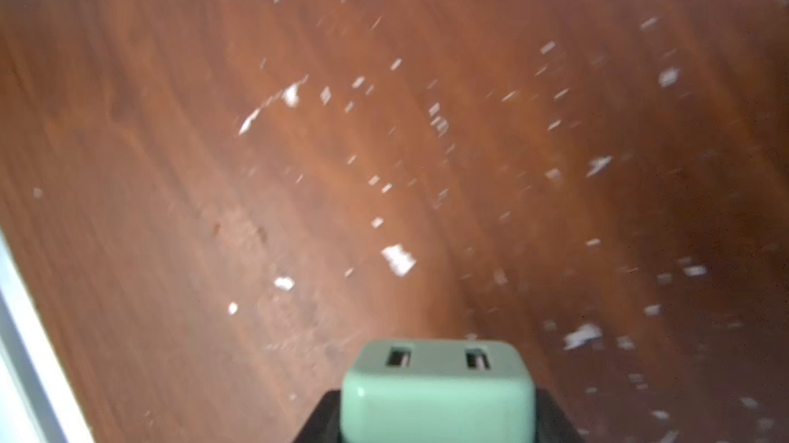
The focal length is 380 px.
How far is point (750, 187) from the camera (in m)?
0.166
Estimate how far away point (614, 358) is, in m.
0.158
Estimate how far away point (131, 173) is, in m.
0.164
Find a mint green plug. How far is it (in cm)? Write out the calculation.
Location: (439, 399)
Edge pixels: (341, 437), (534, 437)
Apparent span = 534 - 341 = 193 px
Actual span ≈ 3.8 cm
Depth = focal length * actual span / apparent span = 380 * 3.8 / 193 = 7.5 cm
